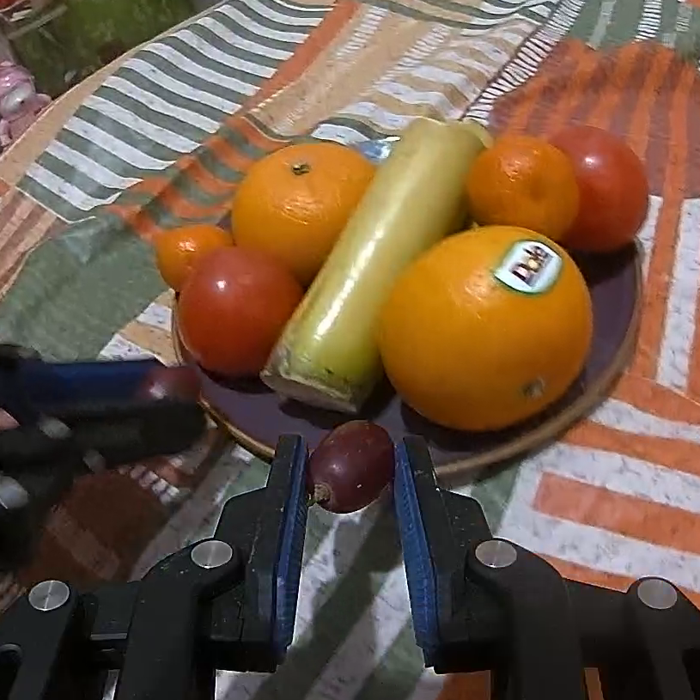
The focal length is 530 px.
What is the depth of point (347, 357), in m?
0.159
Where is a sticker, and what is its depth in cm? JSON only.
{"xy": [530, 265], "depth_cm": 12.5}
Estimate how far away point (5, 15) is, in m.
1.168
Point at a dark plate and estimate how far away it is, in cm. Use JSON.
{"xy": [248, 409], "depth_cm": 18.3}
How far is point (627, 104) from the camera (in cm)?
27.2
